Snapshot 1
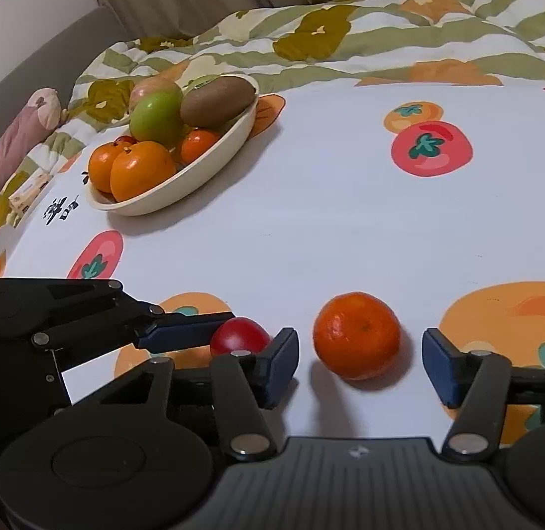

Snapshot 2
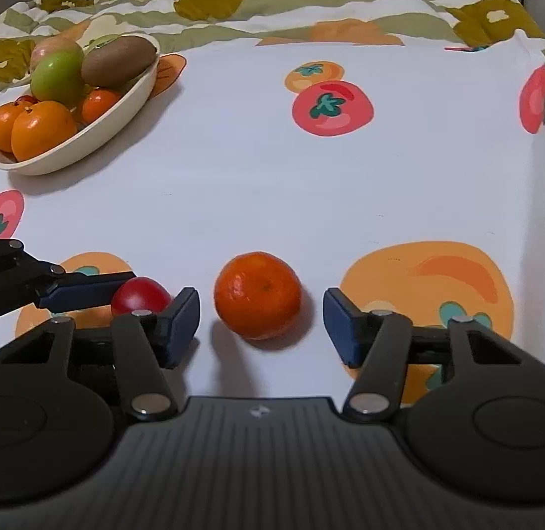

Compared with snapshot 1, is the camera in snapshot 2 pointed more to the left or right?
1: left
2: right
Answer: 2: right
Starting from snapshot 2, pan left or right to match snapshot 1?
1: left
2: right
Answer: 1: left
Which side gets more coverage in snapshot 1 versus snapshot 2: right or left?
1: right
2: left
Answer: 2: left
